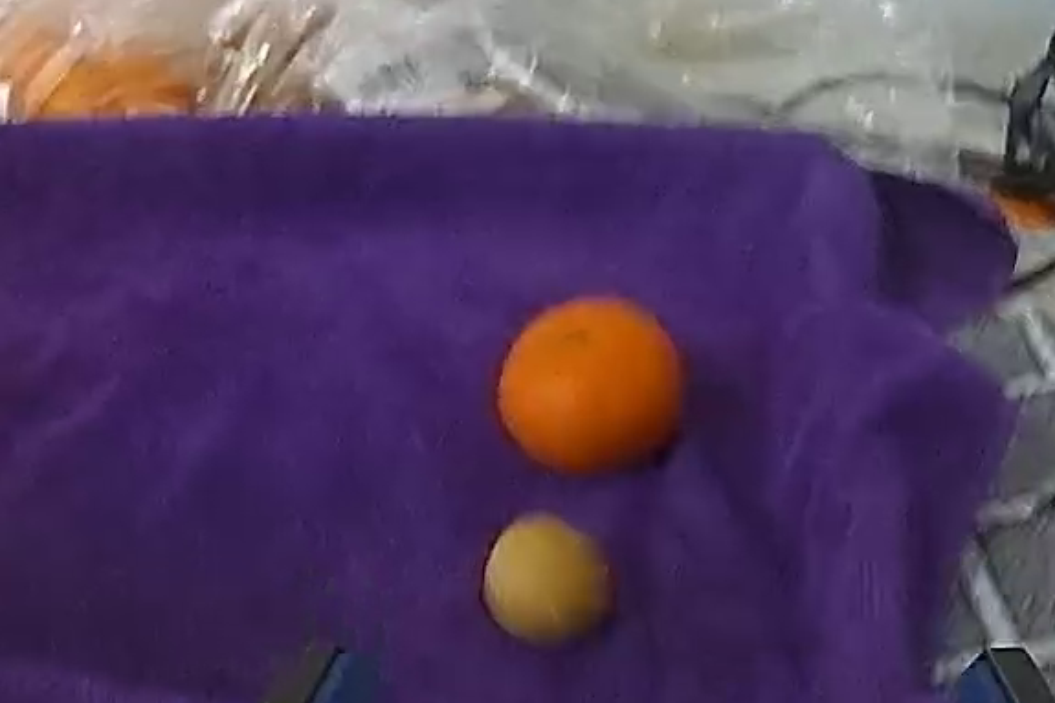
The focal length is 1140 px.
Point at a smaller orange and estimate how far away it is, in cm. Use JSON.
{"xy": [593, 380], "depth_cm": 24.7}
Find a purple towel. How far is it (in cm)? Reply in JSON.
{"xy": [235, 439], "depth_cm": 26.6}
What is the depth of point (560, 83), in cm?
35.2
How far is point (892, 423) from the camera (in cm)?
22.6
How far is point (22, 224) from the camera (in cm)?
32.8
